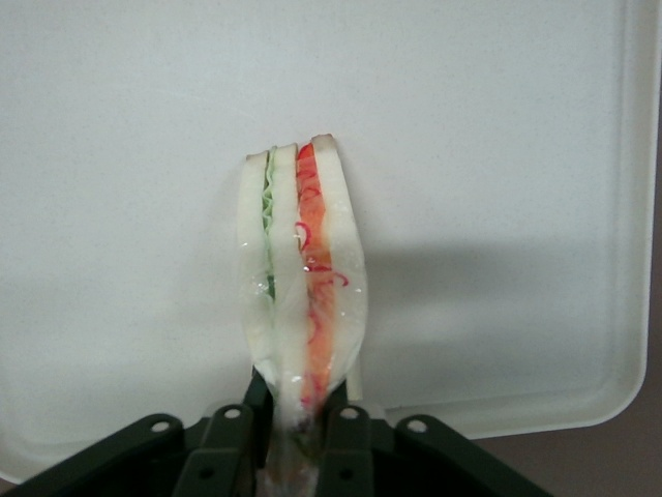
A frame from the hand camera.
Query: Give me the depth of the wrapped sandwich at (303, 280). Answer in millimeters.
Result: The depth is 141 millimeters.
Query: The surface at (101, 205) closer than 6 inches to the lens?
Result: No
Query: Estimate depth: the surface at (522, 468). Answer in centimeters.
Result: 24.5 centimeters or so.
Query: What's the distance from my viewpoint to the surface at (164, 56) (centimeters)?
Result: 19.7 centimeters from the camera.
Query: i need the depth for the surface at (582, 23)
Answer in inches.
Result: It's 7.9 inches away.
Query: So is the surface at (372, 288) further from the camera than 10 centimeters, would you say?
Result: Yes
